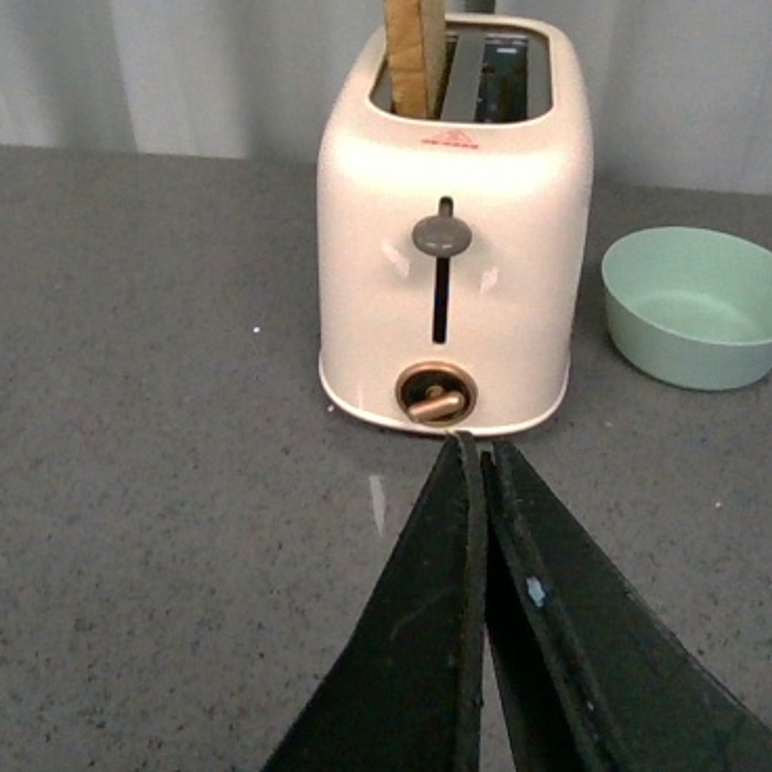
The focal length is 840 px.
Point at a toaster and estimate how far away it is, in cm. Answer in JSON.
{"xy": [456, 210], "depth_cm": 34.6}
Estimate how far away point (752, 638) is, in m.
0.340
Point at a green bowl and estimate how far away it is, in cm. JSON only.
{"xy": [708, 309], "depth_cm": 53.4}
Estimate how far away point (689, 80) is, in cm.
63.4
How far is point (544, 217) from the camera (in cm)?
35.2
